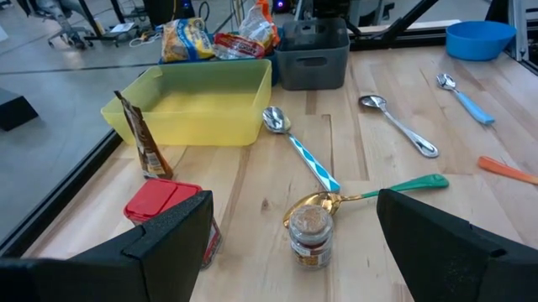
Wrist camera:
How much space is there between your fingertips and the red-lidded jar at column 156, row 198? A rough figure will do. Distance is 0.18 m.
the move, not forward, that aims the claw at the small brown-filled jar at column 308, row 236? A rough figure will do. Go 0.02 m right and 0.09 m down.
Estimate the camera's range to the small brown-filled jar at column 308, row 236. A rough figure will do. I'd estimate 0.23 m.
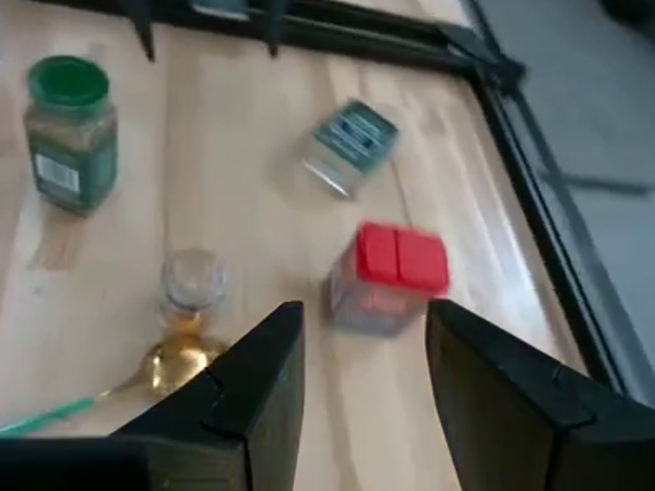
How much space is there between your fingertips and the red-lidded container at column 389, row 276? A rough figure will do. Distance is 0.23 m.
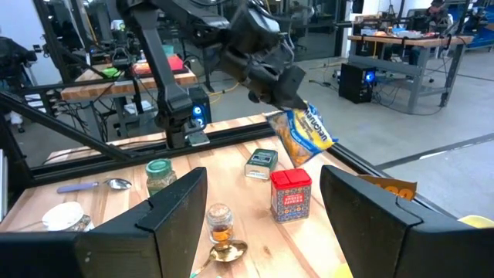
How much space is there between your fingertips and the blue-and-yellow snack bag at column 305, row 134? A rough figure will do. Distance is 0.40 m.
